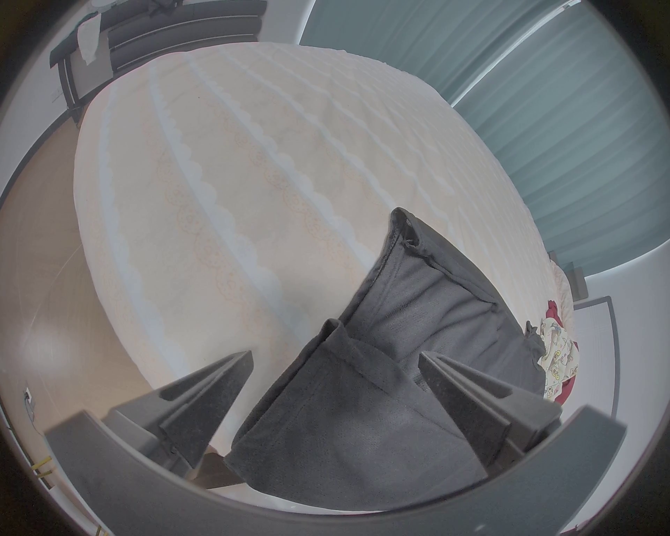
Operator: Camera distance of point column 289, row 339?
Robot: about 114 millimeters
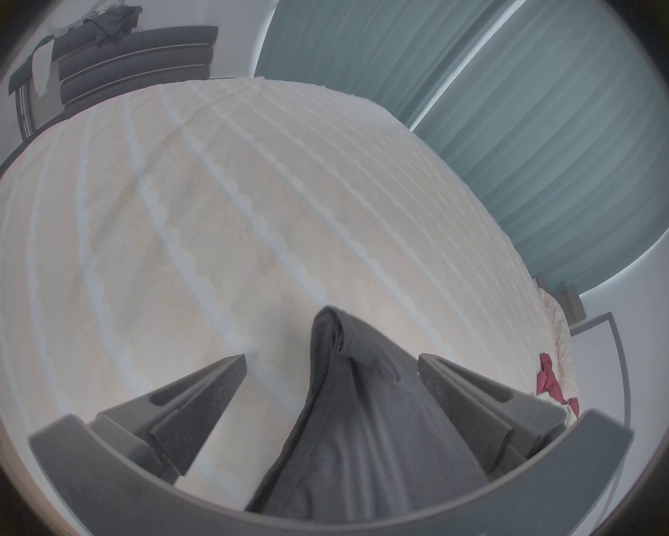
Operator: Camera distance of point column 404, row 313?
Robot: about 204 millimeters
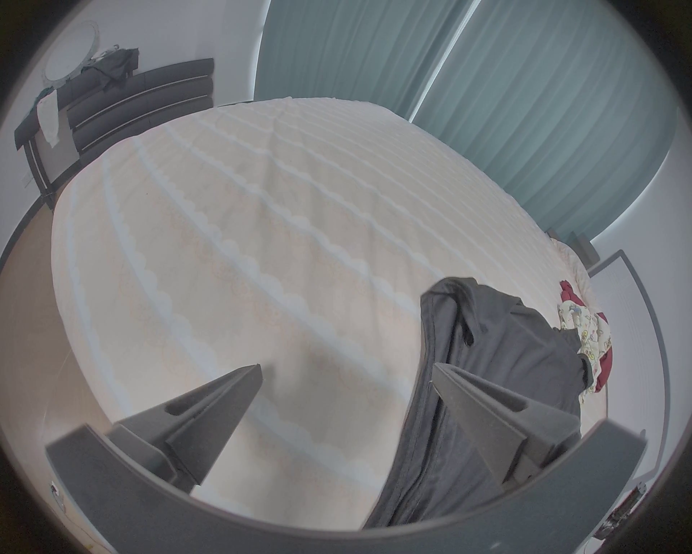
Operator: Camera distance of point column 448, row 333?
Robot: about 184 millimeters
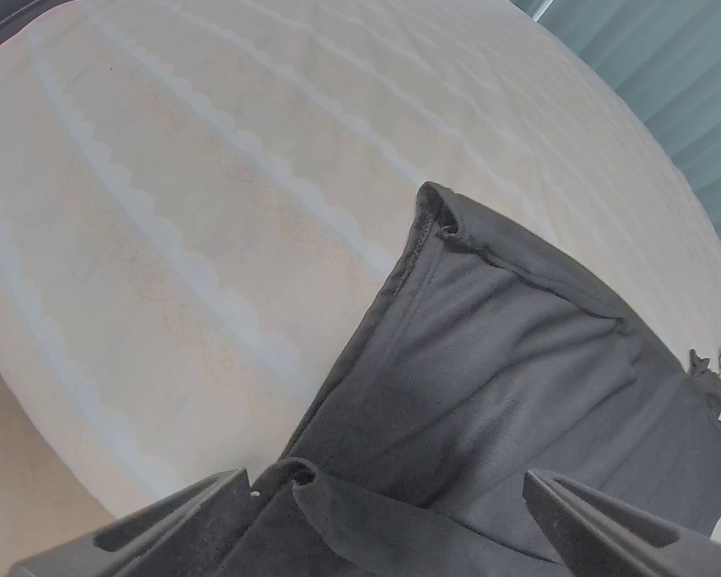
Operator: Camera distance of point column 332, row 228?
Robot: about 174 millimeters
